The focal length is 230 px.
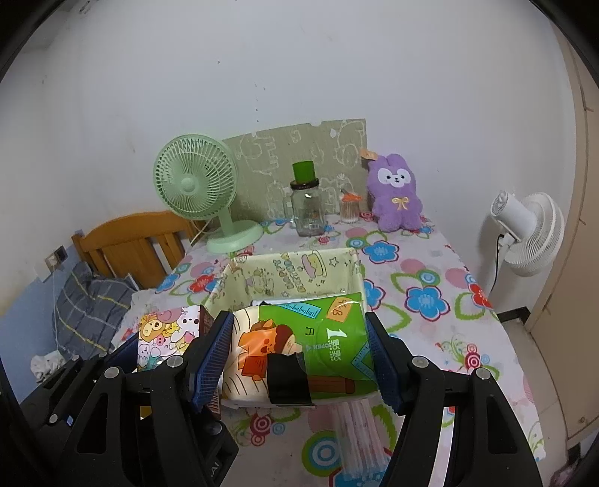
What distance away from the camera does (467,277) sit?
1.175 ft

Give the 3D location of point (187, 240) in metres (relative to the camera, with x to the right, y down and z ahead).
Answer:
(-0.418, -0.062, 0.806)

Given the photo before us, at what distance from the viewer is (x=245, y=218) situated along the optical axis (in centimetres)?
74.6

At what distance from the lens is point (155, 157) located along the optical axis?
0.639 metres

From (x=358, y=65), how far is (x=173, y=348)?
705 mm

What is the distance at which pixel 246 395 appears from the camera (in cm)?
8.8

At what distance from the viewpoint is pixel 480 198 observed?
0.595m

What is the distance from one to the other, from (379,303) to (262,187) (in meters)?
0.499

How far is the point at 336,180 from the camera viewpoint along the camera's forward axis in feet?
2.124

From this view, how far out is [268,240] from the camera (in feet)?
2.017

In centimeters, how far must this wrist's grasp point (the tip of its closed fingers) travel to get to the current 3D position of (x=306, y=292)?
24.2

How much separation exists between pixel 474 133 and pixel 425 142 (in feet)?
0.647

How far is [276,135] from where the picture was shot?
593 mm

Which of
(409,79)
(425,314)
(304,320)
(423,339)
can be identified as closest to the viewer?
(304,320)

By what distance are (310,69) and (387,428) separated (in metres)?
0.757

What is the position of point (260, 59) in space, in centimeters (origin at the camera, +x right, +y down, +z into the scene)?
(-10.5, -55.0, 46.2)

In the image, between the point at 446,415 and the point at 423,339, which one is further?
the point at 423,339

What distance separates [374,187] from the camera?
1.837ft

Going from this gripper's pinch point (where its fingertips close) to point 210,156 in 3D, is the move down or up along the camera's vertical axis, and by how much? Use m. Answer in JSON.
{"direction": "up", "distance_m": 0.249}

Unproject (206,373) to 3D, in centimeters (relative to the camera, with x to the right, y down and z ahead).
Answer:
(-3.4, 4.3, 7.2)

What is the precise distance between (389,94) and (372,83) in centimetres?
5.7

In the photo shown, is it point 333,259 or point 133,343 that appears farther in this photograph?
point 333,259

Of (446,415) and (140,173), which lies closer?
(446,415)

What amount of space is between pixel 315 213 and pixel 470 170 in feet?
1.785

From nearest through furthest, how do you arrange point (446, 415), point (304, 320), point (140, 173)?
point (304, 320), point (446, 415), point (140, 173)

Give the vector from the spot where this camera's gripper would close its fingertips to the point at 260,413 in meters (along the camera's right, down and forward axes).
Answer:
(-0.047, 0.155, 0.104)

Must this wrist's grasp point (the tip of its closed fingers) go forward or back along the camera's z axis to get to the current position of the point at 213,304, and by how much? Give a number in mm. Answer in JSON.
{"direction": "forward", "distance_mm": 155}
